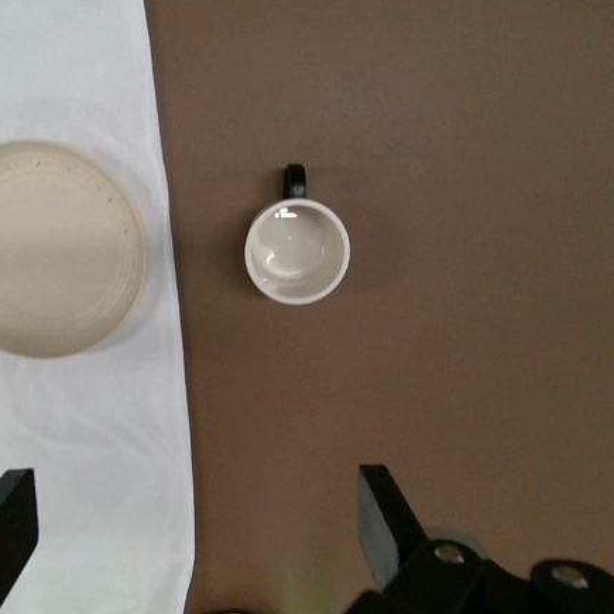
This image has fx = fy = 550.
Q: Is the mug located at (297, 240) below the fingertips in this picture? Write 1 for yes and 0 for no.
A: 0.
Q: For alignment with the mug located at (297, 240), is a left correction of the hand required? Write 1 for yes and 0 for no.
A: 0
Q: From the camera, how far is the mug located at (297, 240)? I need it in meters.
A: Looks like 0.572 m.
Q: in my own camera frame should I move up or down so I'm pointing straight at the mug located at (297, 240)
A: Camera frame says up.
